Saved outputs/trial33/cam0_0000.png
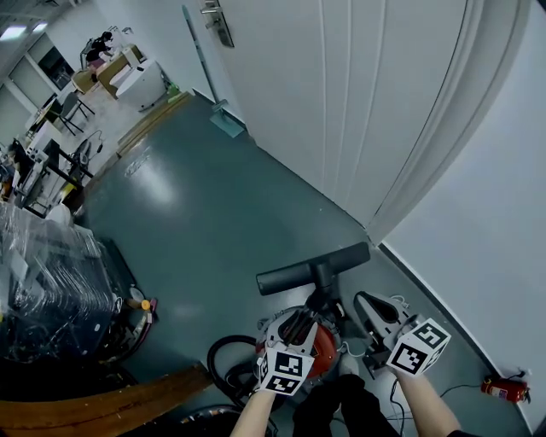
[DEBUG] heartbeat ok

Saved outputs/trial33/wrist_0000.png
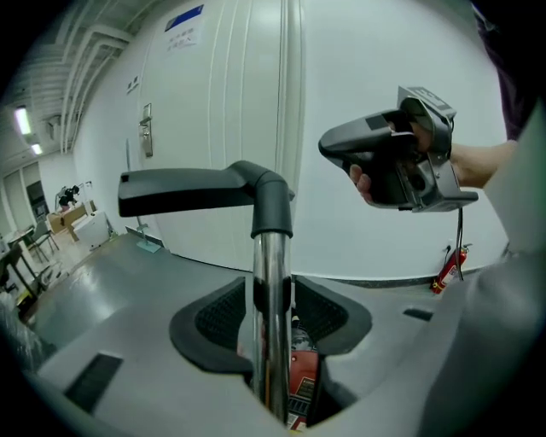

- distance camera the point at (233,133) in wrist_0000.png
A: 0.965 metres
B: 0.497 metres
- B: 0.497 metres
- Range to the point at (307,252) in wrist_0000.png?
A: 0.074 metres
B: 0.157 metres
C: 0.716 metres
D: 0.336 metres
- C: 0.716 metres
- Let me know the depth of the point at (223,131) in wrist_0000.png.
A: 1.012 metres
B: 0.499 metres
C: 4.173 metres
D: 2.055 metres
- B: 0.499 metres
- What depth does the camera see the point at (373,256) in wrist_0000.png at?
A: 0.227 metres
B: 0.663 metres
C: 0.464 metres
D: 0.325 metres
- B: 0.663 metres
